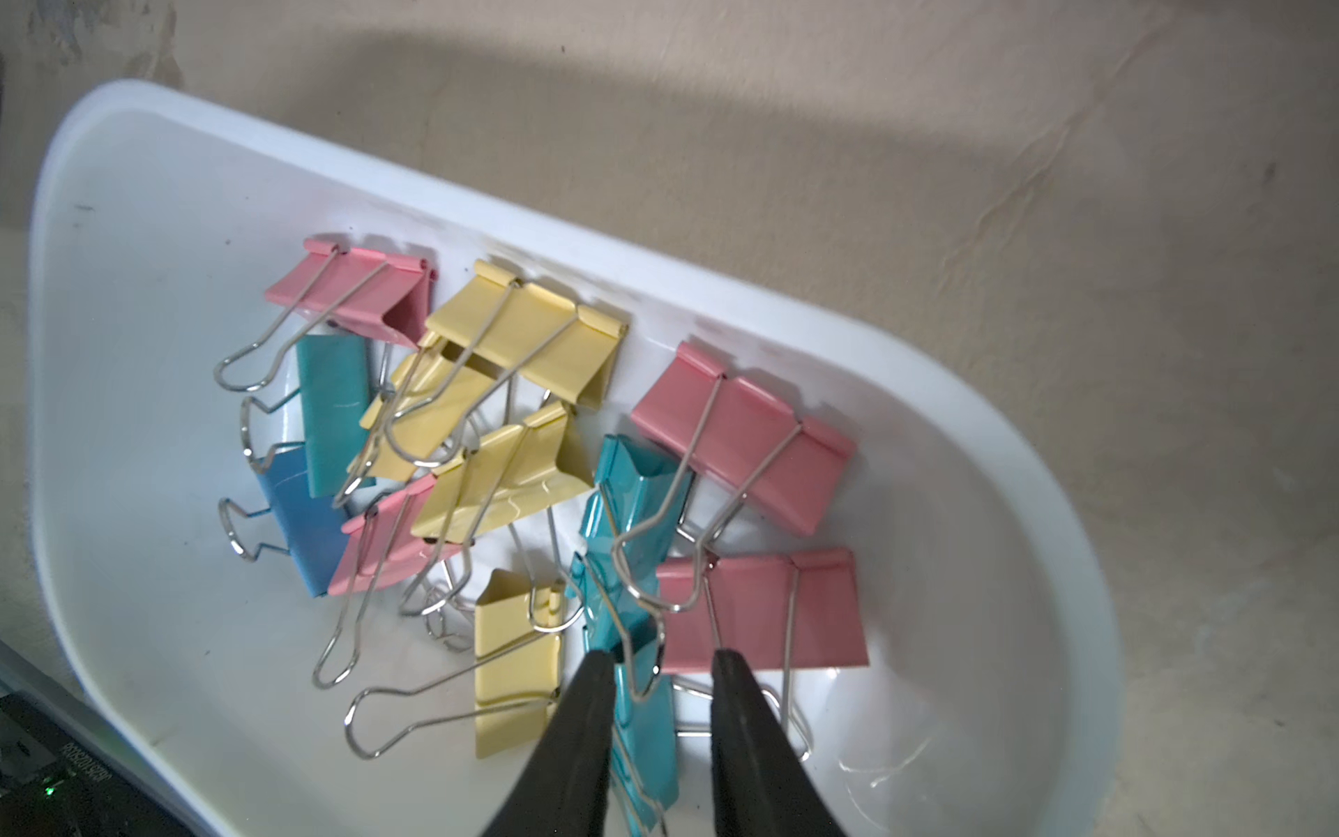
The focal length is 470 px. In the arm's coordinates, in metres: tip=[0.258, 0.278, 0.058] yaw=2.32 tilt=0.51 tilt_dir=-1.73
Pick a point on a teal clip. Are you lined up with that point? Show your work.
Teal clip: at (332, 356)
Spot straight below the gripper: (703, 608)
Error right in the picture ~ -0.130 m
Error up in the picture ~ 0.063 m
Picture right, in the arm's axes = (cos(yaw), sin(yaw)) = (cos(2.32), sin(2.32)) = (-0.681, 0.732)
Picture up, in the arm's axes = (-sin(yaw), cos(yaw)) = (-0.732, -0.681)
Move = error right * picture right + error up * picture up = -0.130 * (-0.681, 0.732) + 0.063 * (-0.732, -0.681) = (0.042, -0.138) m
Goal = tip + move = (0.258, 0.278) + (0.042, -0.138) = (0.300, 0.140) m
Distance to move = sqrt(0.042**2 + (-0.138)**2) = 0.144 m
Lined up (within 0.02 m)? 0.144 >= 0.02, so no
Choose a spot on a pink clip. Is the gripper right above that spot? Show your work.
Pink clip: at (383, 312)
Spot straight below the gripper: (703, 608)
Error right in the picture ~ -0.102 m
Error up in the picture ~ 0.076 m
Picture right, in the arm's axes = (cos(yaw), sin(yaw)) = (cos(2.32), sin(2.32)) = (-0.681, 0.732)
Picture up, in the arm's axes = (-sin(yaw), cos(yaw)) = (-0.732, -0.681)
Move = error right * picture right + error up * picture up = -0.102 * (-0.681, 0.732) + 0.076 * (-0.732, -0.681) = (0.014, -0.126) m
Goal = tip + move = (0.258, 0.278) + (0.014, -0.126) = (0.272, 0.152) m
Distance to move = sqrt(0.014**2 + (-0.126)**2) = 0.127 m
Lined up (within 0.02 m)? 0.127 >= 0.02, so no
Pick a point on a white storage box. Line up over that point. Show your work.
White storage box: at (174, 271)
Spot straight below the gripper: (703, 608)
Error right in the picture ~ -0.160 m
Error up in the picture ~ 0.086 m
Picture right, in the arm's axes = (cos(yaw), sin(yaw)) = (cos(2.32), sin(2.32)) = (-0.681, 0.732)
Picture up, in the arm's axes = (-sin(yaw), cos(yaw)) = (-0.732, -0.681)
Move = error right * picture right + error up * picture up = -0.160 * (-0.681, 0.732) + 0.086 * (-0.732, -0.681) = (0.046, -0.176) m
Goal = tip + move = (0.258, 0.278) + (0.046, -0.176) = (0.304, 0.102) m
Distance to move = sqrt(0.046**2 + (-0.176)**2) = 0.182 m
Already lined up (within 0.02 m)? 0.182 >= 0.02, so no
